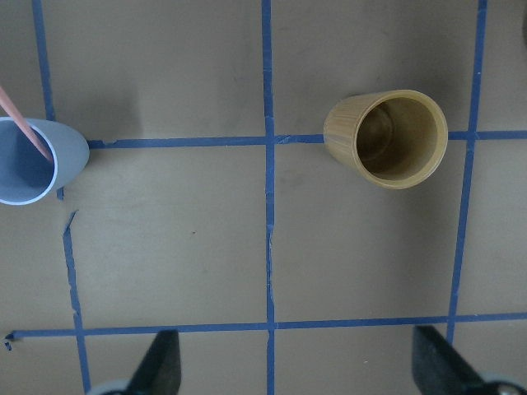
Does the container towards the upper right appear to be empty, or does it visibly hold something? It appears to be empty.
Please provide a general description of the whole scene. The photo looks down on a flat grey-brown surface marked with a grid of blue lines. A blue cup holding a thin pink stick is at the left edge, and a tan cup is at the upper right. Dark, blurred parts that appear to belong to the gripper are visible at the bottom edge.
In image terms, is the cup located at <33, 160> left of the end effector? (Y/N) Y
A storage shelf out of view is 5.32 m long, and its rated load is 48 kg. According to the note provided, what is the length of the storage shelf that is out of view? 5.32 m
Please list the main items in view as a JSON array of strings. ["blue cup", "pink stick", "tan cup", "surface with blue grid lines", "dark gripper parts"]
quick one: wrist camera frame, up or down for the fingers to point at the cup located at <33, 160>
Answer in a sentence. In the wrist camera image, pointing straight at the cup located at <33, 160> requires the gripper to move up.
